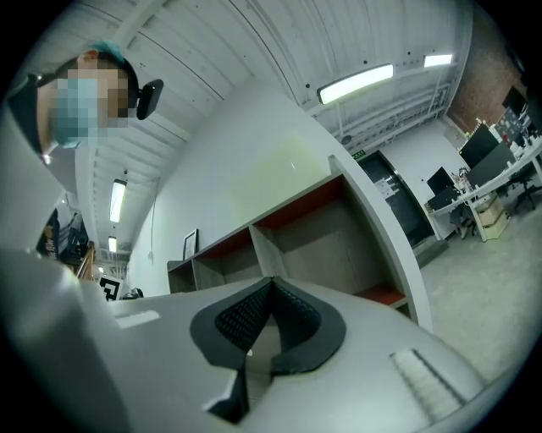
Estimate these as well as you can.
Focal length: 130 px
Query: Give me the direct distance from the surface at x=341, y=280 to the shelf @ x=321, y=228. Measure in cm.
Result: 15.7 cm
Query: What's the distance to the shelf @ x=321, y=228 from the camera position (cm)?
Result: 36.4 cm
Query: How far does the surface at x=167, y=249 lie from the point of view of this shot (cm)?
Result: 89.5 cm
